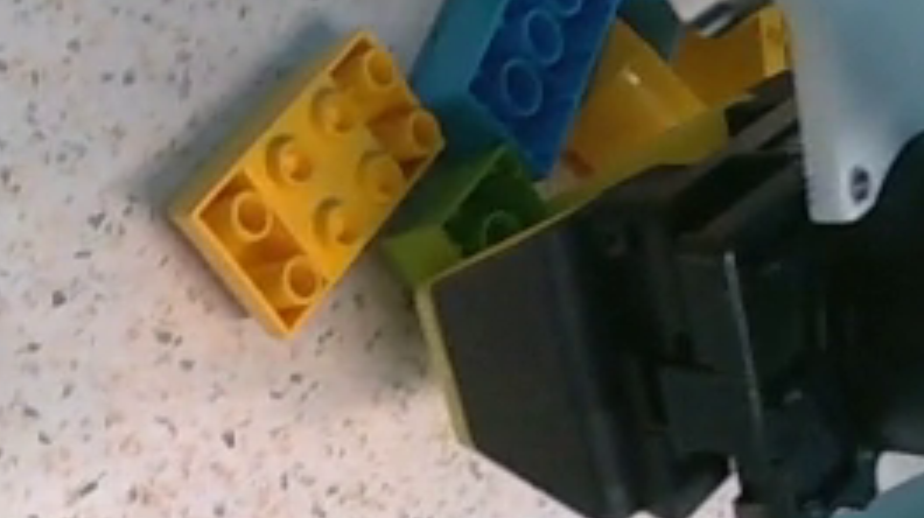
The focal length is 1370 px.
Query: At a 2 cm opening, is the yellow brick at (309, 183) too wide for the gripper fingers?
Result: yes
Query: To bring the dark blue brick at (526, 26) to the yellow brick at (309, 183), is the motion to the right or to the left in the image?
Result: left
Query: Compared with the dark blue brick at (526, 26), is the yellow brick at (309, 183) down or up in the picture?
Result: down
